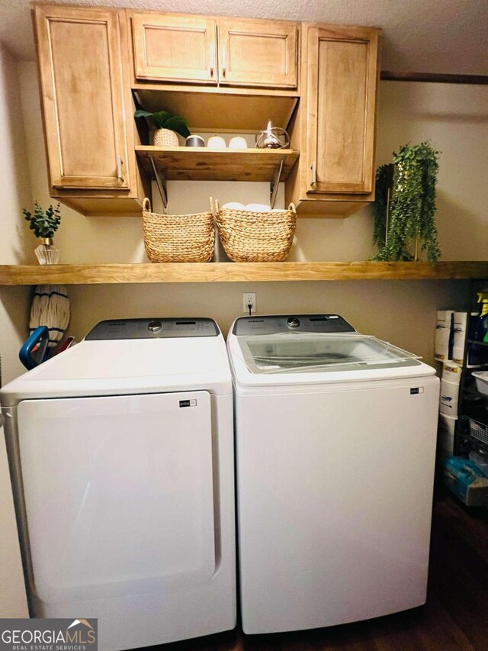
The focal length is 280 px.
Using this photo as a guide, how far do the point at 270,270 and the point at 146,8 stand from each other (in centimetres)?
127

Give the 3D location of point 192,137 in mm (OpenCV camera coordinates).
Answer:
(-256, -934, 1396)

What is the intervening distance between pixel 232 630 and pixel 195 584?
0.32 meters

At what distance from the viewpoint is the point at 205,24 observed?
1250mm

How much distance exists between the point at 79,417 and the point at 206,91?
147 centimetres

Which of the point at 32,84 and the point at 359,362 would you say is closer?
the point at 359,362

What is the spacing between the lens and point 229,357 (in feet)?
4.05

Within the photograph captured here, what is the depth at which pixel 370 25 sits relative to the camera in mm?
1344

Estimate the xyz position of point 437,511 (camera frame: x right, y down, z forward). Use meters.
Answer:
(1.11, 1.07, 1.61)

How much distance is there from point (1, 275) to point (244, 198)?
133 centimetres

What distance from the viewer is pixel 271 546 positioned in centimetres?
98

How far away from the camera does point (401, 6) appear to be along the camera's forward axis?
49.4 inches

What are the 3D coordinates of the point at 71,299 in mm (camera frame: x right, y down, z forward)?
(-1039, -156, 1686)

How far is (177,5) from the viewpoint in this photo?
4.01 ft

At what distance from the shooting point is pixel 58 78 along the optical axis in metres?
1.24

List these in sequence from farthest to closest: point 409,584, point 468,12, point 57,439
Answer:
1. point 468,12
2. point 409,584
3. point 57,439

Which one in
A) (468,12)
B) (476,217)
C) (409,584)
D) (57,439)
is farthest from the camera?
(476,217)

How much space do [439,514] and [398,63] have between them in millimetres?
2589

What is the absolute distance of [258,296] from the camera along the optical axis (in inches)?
70.8

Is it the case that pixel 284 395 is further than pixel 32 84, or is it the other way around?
pixel 32 84

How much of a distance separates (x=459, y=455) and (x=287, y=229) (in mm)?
1752

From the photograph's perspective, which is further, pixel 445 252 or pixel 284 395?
pixel 445 252

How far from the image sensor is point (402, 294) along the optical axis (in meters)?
1.90
